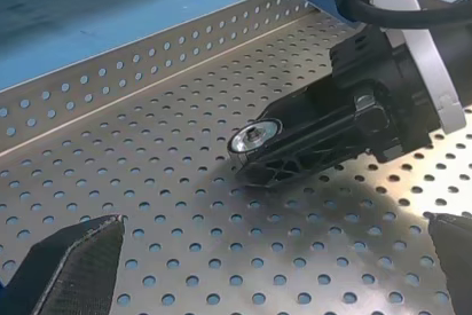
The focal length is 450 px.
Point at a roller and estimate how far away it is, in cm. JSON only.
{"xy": [256, 134], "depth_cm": 25.8}
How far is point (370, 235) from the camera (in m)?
0.23
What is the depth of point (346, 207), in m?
0.25
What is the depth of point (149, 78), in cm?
34.8
